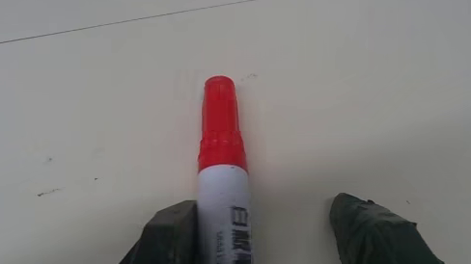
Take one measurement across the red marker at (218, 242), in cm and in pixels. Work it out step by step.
Physical size ≈ 1.3 cm
Edge pixels: (199, 243), (251, 241)
Size in pixels = √((251 - 199)² + (243 - 241)²) = 52 px
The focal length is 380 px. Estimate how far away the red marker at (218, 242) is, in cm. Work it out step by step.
Depth = focal length · physical size / size in pixels = 380 · 1.3 / 52 = 9.5 cm
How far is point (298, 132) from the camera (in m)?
0.121
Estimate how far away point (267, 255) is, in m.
0.099
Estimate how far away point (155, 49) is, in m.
0.144
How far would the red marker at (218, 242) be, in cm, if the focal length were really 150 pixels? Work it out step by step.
Depth = focal length · physical size / size in pixels = 150 · 1.3 / 52 = 3.8 cm
